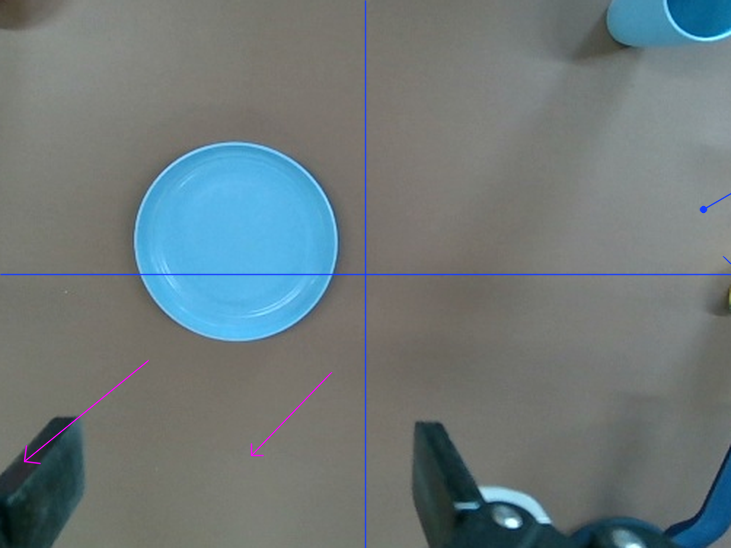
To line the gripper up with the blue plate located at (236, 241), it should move 0.040 meters to the left and 0.000 meters up.
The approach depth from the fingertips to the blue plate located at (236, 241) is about 0.414 meters.
